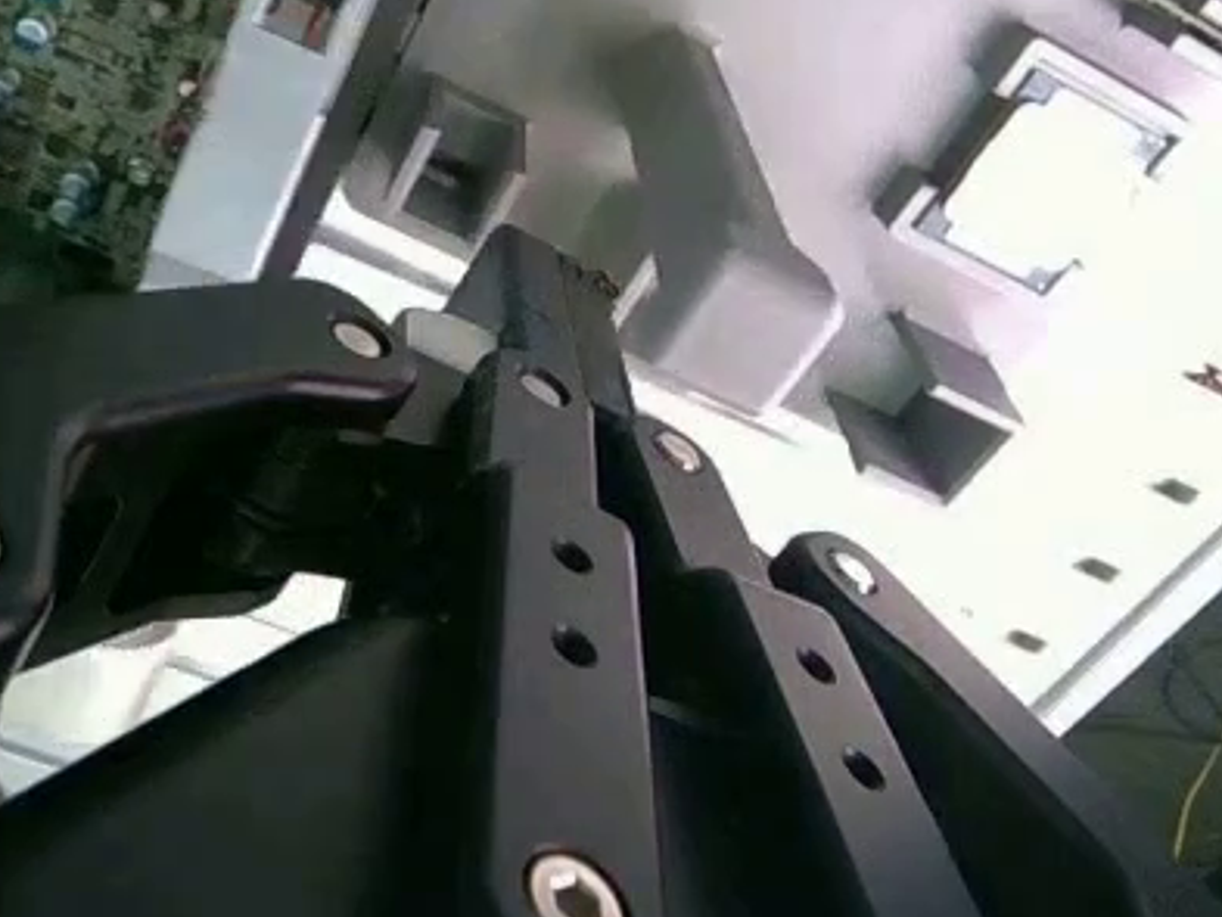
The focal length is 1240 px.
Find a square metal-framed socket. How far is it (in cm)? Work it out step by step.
Position in the image: (1061, 150)
Edge pixels: (952, 262), (1119, 78)
Apparent size = sqrt((1119 - 952)^2 + (262 - 78)^2) = 248 px
Physical size: about 6.4 cm
Distance from the camera = focal length * physical size / apparent size = 1240 * 6.4 / 248 = 32.0 cm
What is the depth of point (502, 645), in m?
0.081
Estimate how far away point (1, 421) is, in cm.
8.4
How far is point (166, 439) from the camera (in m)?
0.097
